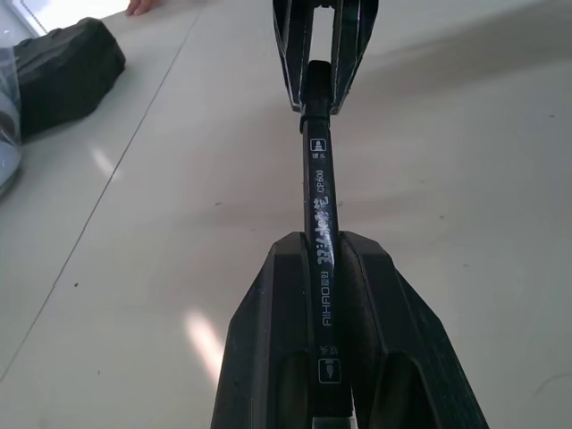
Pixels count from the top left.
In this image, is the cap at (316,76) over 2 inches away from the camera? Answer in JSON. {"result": true}
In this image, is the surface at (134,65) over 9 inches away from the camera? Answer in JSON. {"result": true}
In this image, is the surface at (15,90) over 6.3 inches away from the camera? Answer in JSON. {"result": true}
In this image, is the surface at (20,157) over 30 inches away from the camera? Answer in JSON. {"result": false}
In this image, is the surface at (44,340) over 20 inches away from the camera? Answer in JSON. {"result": false}
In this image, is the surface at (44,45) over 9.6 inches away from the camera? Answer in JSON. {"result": true}
